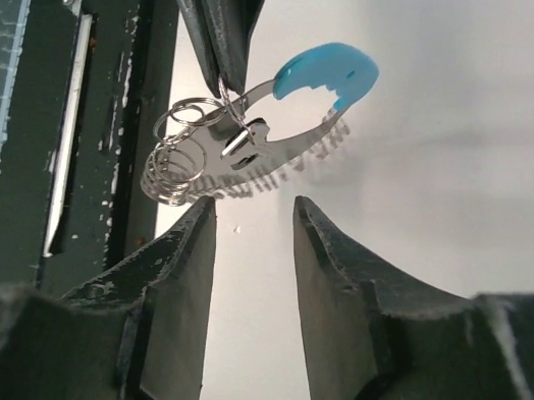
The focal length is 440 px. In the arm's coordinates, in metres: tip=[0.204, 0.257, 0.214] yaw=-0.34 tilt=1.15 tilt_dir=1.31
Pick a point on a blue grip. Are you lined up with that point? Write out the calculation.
Blue grip: pixel (316, 66)
Spot straight below the gripper: (303, 240)
Offset right in the image ≈ 0.022 m
Offset up in the image ≈ 0.064 m
Image right, in the arm's axes = (cos(yaw), sin(yaw)) = (cos(-0.34), sin(-0.34)) = (0.943, -0.333)
Image up, in the arm's axes = (-sin(yaw), cos(yaw)) = (0.333, 0.943)
Move = offset right × image right + offset up × image up = 0.022 × (0.943, -0.333) + 0.064 × (0.333, 0.943) = (0.042, 0.053) m
Target = tip + move = (0.204, 0.257) + (0.042, 0.053) = (0.246, 0.310) m
Distance to move = √(0.042² + 0.053²) = 0.068 m
Lined up (within 0.02 m)? 0.068 ≥ 0.02, so no
